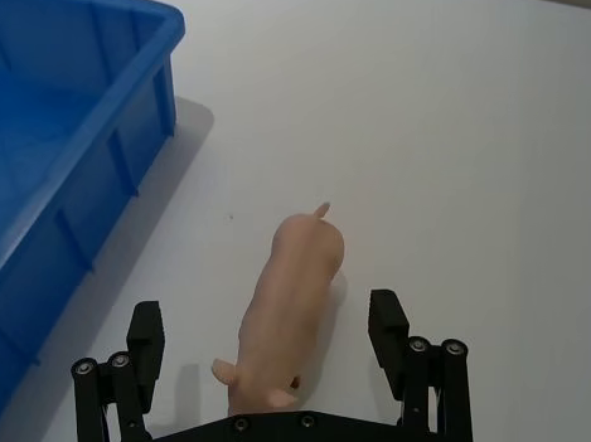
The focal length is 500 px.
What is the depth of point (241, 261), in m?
0.24
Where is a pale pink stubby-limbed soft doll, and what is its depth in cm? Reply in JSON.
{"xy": [282, 317], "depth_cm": 17.9}
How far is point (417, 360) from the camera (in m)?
0.15
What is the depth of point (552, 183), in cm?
27.7
